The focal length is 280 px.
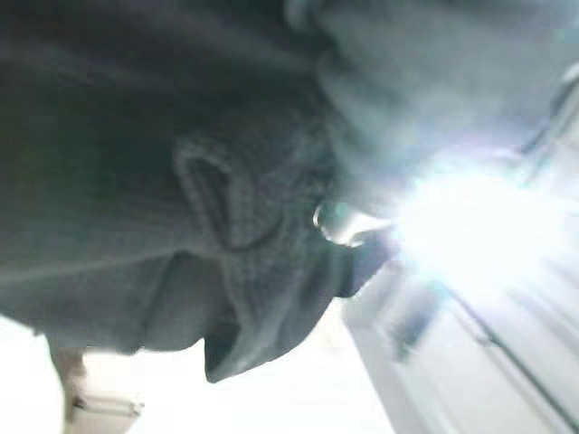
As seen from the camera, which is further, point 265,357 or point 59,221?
point 265,357

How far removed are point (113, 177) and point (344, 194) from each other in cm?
6.7

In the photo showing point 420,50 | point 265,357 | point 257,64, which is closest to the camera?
point 420,50

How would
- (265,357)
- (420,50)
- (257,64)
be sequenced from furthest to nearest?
(265,357), (257,64), (420,50)

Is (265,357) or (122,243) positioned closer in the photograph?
(122,243)

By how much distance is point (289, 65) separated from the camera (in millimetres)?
79

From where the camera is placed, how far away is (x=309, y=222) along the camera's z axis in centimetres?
9.4

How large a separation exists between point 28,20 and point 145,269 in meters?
0.07

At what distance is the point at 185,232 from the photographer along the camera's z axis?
76 millimetres

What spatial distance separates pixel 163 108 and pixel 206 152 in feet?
0.07

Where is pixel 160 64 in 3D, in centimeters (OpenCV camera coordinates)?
(-3.5, -4.3, 7.3)

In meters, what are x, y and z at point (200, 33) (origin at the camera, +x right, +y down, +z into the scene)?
(-0.024, -0.051, 0.072)

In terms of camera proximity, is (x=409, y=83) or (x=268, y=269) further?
(x=268, y=269)

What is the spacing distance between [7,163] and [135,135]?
0.03m

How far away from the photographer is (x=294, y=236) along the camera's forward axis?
90mm

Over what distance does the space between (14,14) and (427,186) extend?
0.11 m

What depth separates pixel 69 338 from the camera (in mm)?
81

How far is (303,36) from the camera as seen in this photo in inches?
2.94

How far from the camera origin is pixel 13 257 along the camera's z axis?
0.06 m

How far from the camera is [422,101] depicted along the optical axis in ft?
0.22

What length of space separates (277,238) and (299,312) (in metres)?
0.04

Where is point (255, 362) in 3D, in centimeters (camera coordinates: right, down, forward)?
(-1.5, 4.9, 10.5)

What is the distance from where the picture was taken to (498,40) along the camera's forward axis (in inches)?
1.90
